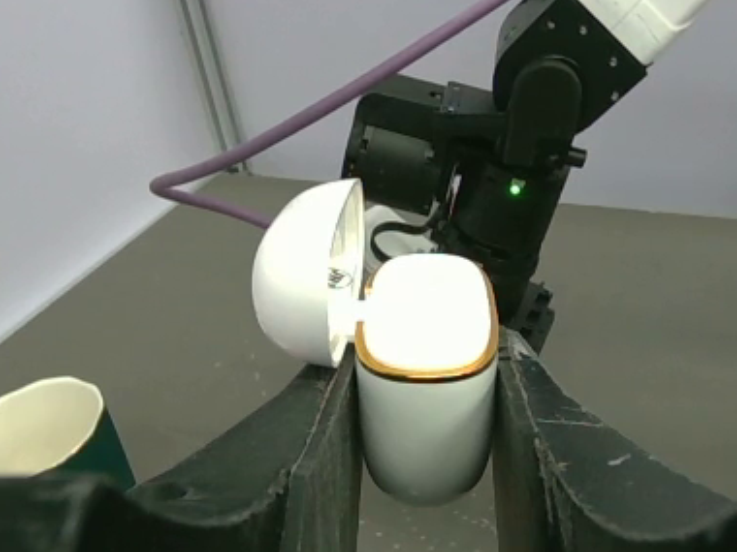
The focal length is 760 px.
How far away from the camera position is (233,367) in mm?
637

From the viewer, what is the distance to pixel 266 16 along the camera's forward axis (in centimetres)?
88.7

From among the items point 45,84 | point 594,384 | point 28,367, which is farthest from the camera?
point 45,84

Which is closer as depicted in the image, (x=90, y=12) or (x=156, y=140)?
(x=90, y=12)

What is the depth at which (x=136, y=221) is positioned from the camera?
887mm

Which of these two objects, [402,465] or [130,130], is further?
[130,130]

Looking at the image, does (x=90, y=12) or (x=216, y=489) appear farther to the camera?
(x=90, y=12)

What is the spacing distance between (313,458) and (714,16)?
72.0 centimetres

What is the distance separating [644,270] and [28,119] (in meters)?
0.604

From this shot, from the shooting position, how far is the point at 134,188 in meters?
0.889

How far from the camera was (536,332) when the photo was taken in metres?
0.469

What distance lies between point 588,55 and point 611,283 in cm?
33.9

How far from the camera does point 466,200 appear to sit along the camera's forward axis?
0.416 metres

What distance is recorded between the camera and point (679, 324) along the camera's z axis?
0.589 m

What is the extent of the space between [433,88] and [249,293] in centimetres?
37.0

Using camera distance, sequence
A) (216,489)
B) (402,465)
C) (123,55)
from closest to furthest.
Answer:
(216,489) < (402,465) < (123,55)

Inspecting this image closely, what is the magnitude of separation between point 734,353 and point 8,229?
661mm

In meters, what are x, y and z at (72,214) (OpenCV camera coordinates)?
(-0.311, -0.066, 0.818)

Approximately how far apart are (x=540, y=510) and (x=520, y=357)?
0.058 metres

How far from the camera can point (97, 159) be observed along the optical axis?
32.97 inches

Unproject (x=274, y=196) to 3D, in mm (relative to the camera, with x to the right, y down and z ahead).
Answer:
(-108, -93, 892)

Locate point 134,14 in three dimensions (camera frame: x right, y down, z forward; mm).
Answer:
(-260, -293, 854)

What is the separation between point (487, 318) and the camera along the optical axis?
0.401 ft
